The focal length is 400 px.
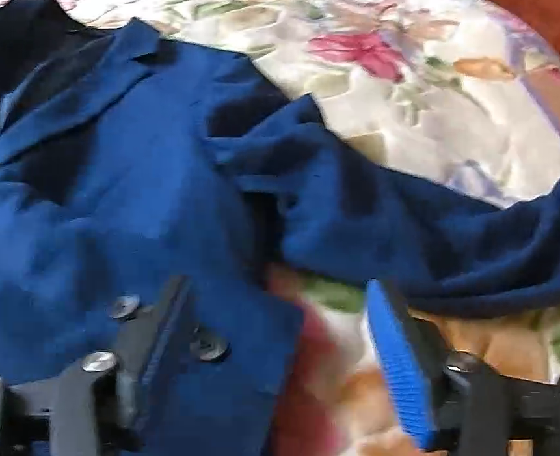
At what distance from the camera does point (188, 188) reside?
8.46 inches

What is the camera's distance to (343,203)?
8.36 inches

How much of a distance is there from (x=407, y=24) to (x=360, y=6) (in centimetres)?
8.9

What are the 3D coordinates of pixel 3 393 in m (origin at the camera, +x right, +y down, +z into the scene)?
(-0.056, 0.036, 0.064)

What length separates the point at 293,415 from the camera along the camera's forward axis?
17.3 cm

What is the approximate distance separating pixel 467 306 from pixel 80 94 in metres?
0.323

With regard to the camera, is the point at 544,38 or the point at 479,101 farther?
the point at 544,38

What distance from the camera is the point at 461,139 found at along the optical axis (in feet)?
1.133

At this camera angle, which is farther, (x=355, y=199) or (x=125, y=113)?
(x=125, y=113)

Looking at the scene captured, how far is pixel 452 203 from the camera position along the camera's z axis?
0.805 ft

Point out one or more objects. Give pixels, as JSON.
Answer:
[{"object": "jacket", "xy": [24, 208]}]

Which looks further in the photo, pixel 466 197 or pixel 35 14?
pixel 35 14

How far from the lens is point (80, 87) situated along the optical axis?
0.300 meters

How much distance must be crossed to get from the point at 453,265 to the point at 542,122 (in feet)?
0.918

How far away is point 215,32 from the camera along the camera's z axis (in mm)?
430

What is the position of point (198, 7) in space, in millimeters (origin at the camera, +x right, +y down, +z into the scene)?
(-112, -293, 482)

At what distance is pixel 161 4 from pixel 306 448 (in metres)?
0.538

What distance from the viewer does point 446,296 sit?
209 mm
